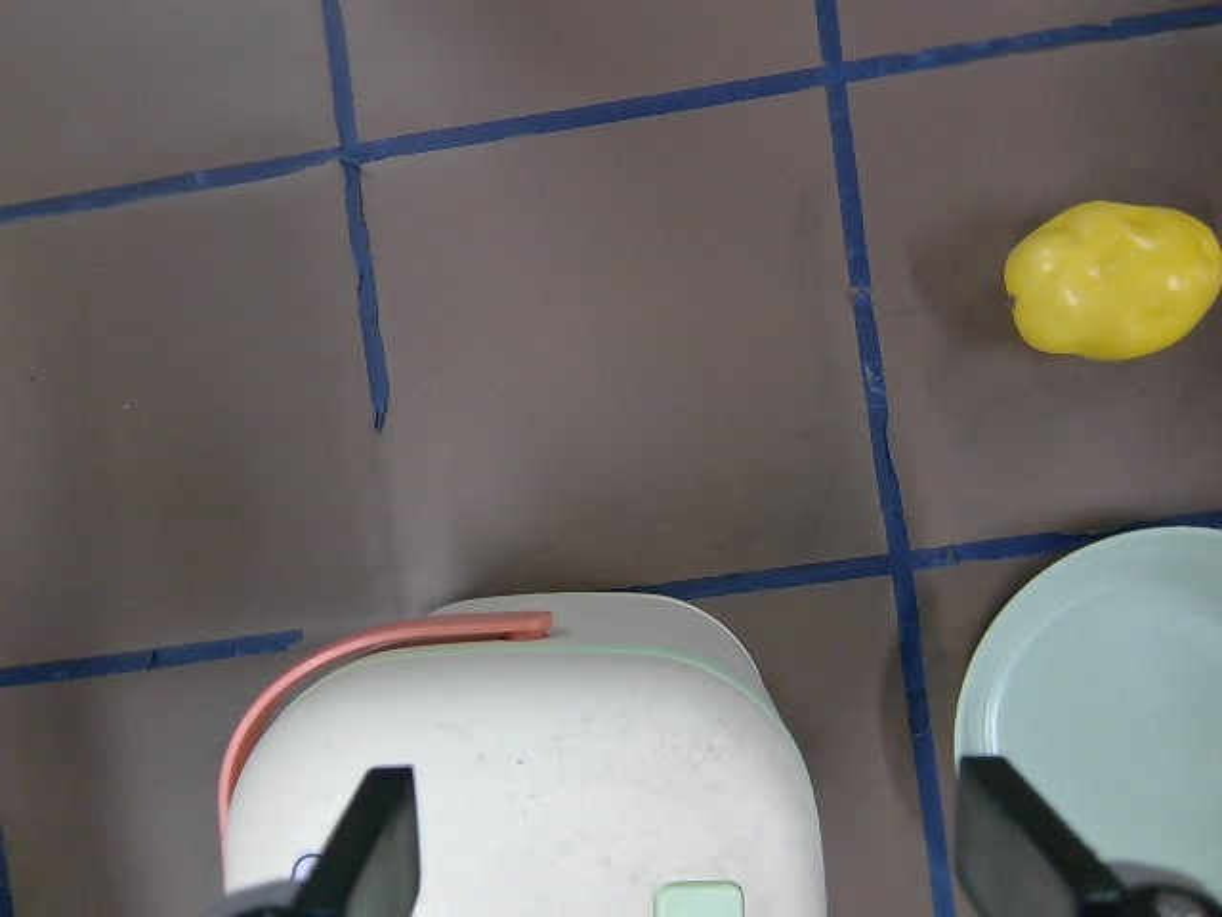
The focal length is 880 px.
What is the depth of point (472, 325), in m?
0.442
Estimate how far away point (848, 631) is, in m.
0.430
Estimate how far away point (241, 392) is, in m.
0.451
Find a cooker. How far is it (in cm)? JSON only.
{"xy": [552, 767], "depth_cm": 25.8}
